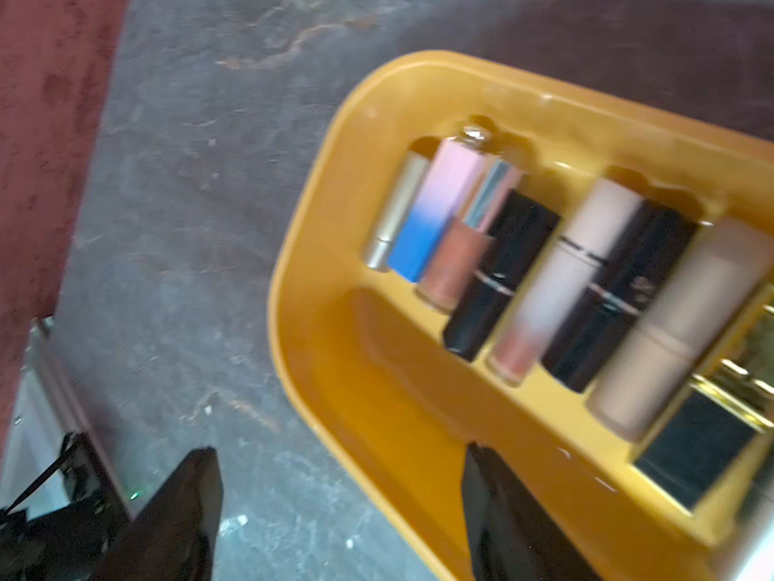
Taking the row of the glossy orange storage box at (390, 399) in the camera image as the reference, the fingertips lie below it.
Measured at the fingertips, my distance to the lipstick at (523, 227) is 0.138 m.
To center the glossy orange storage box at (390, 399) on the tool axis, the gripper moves 0.028 m to the right and 0.094 m down.
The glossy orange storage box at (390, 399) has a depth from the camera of 0.234 m.
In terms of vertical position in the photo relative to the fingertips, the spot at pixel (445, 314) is further up.
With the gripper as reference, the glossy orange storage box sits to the right.
